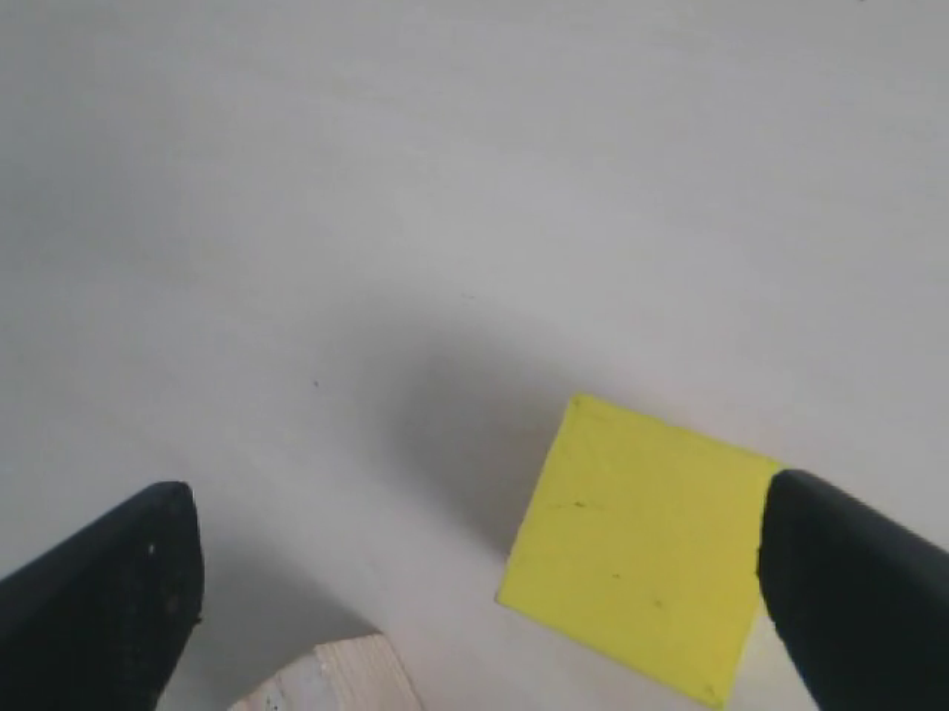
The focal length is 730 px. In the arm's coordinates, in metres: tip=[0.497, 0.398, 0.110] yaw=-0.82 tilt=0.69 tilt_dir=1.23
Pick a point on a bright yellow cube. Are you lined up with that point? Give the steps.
Bright yellow cube: at (642, 565)
Spot straight below the gripper: (577, 523)
Error right in the picture ~ 0.016 m
Error up in the picture ~ -0.009 m
Picture right, in the arm's axes = (cos(yaw), sin(yaw)) = (cos(-0.82), sin(-0.82)) = (0.682, -0.731)
Picture up, in the arm's axes = (-sin(yaw), cos(yaw)) = (0.731, 0.682)
Move = error right * picture right + error up * picture up = 0.016 * (0.682, -0.731) + (-0.009) * (0.731, 0.682) = (0.004, -0.018) m
New position = tip + move = (0.497, 0.398) + (0.004, -0.018) = (0.501, 0.380) m
Length of the move = sqrt(0.004**2 + (-0.018)**2) = 0.018 m
Lined up (within 0.02 m)? 0.018 < 0.02, so yes
